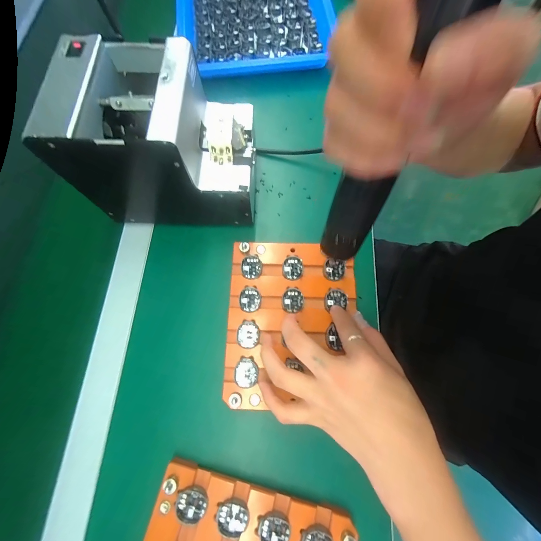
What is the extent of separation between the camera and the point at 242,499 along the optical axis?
0.775 feet

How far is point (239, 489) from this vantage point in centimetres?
24.0

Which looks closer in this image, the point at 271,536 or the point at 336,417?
the point at 336,417

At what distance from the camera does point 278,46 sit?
1.402 ft

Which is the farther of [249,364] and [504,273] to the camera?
[504,273]

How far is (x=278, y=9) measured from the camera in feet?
1.486

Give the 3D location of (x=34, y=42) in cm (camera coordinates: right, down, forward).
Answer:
(-52.2, -50.4, 54.8)

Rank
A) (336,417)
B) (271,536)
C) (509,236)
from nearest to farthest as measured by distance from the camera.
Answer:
(336,417)
(271,536)
(509,236)

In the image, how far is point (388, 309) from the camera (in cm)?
37.0

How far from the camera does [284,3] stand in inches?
17.89

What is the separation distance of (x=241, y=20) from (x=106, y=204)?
1.396ft

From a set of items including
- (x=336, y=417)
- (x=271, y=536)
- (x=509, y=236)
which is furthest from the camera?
(x=509, y=236)

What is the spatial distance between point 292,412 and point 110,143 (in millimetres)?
272

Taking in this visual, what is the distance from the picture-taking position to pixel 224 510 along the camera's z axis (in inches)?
9.18

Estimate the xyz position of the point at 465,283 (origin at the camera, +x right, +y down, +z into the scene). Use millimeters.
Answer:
(263, 18, 334)

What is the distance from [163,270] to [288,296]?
27.3cm

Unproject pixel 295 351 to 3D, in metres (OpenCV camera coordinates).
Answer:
(0.022, 0.070, 0.215)

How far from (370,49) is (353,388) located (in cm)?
20.5

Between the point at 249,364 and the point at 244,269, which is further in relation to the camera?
the point at 244,269

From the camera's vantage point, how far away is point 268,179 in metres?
0.360

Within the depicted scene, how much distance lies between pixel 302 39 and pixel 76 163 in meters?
0.433

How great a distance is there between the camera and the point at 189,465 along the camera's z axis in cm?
24.8

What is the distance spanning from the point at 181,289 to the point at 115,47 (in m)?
0.336
